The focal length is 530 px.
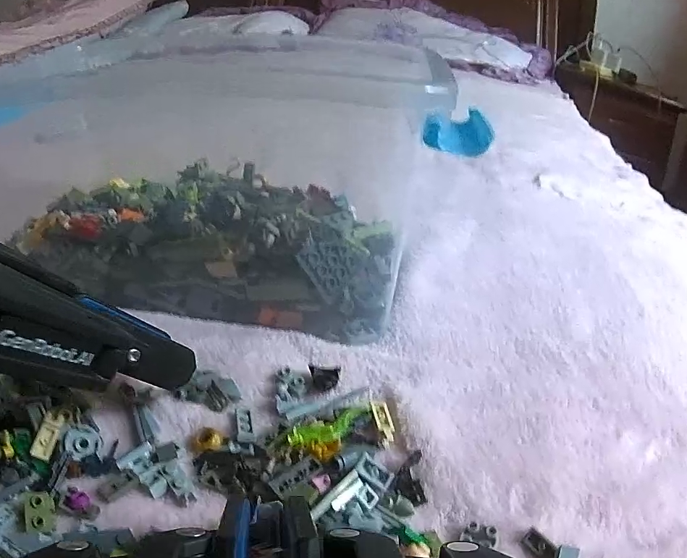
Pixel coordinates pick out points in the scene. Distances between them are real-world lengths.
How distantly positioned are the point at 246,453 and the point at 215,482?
1.9 cm

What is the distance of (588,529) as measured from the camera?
189mm

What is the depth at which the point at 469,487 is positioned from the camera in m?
0.207

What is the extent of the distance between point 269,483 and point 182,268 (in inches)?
5.19

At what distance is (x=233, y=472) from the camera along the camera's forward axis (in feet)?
0.657

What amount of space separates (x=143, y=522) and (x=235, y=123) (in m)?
0.172

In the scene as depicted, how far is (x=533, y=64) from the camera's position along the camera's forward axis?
5.376 ft

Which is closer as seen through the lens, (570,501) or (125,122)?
(570,501)

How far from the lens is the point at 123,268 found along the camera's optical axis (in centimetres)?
28.1

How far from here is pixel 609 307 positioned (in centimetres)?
34.5

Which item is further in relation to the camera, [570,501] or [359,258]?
[359,258]

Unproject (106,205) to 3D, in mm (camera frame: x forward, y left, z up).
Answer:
(262, 121, 42)

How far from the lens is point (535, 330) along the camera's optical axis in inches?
12.33

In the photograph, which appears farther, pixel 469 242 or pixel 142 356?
pixel 469 242

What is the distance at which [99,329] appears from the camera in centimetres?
14.2

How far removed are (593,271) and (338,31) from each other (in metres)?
1.522

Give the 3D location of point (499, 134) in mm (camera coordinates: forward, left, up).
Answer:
(774, -236, 223)

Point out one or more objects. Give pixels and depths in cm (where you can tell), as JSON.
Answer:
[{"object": "clear plastic bin", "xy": [202, 181]}, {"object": "pink blanket", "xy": [585, 346], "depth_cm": 30.3}]
